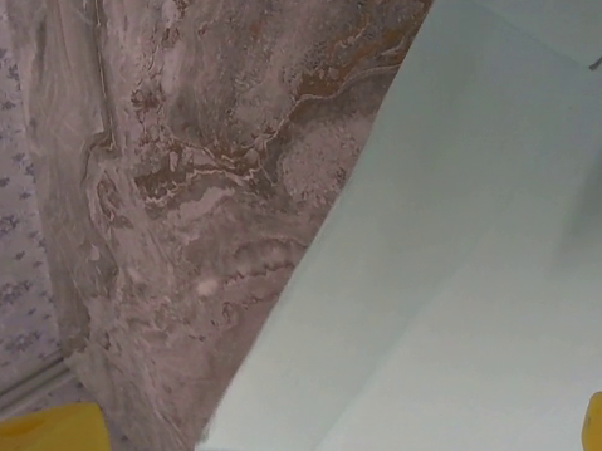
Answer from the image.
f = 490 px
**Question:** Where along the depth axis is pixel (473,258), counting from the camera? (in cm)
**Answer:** Depth: 12.6 centimetres.

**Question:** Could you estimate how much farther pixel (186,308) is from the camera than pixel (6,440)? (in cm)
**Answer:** That's about 33.0 centimetres.

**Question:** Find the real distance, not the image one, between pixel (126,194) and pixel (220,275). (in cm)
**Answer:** Close to 11.1 centimetres.

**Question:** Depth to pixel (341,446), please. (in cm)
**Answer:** That's 15.9 centimetres.

